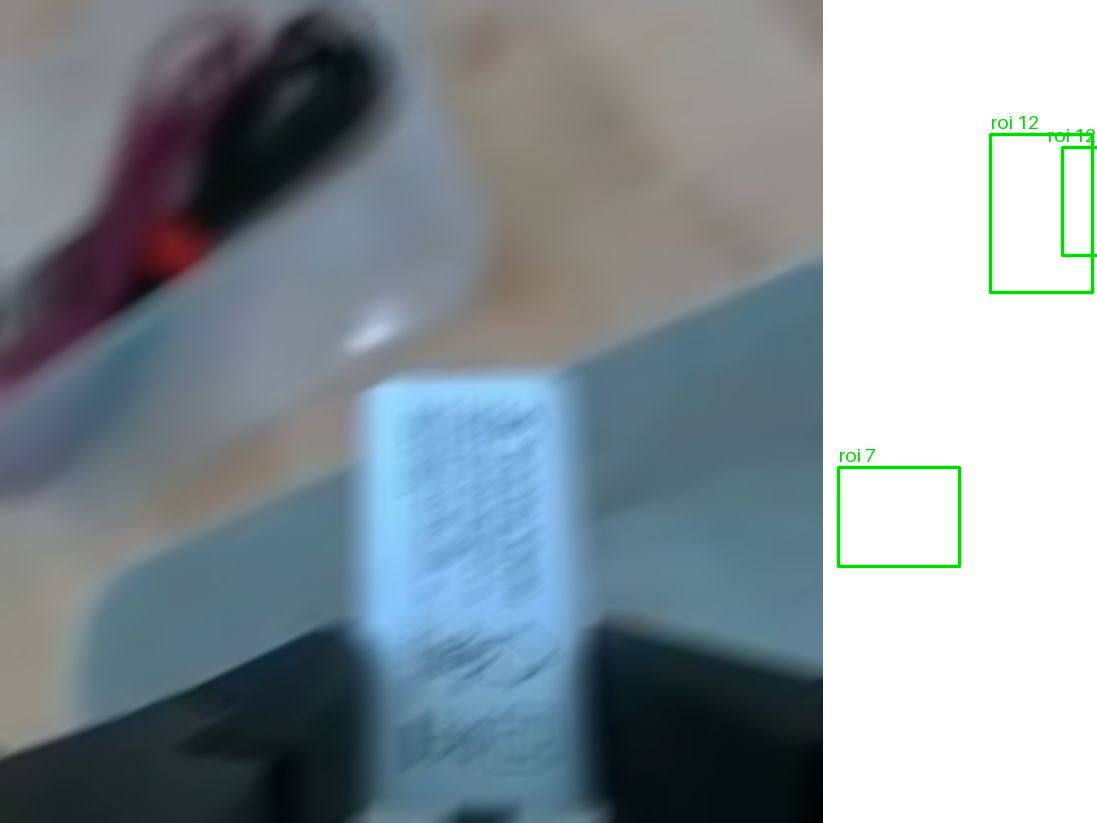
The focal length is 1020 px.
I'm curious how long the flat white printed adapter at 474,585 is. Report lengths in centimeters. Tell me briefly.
The actual length of the flat white printed adapter at 474,585 is close to 4.4 cm.
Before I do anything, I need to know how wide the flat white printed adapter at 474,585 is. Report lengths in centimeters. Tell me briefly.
The real-world width of the flat white printed adapter at 474,585 is close to 2.2 cm.
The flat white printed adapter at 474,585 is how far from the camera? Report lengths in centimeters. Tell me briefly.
The flat white printed adapter at 474,585 lies at roughly 10.1 cm from the camera.
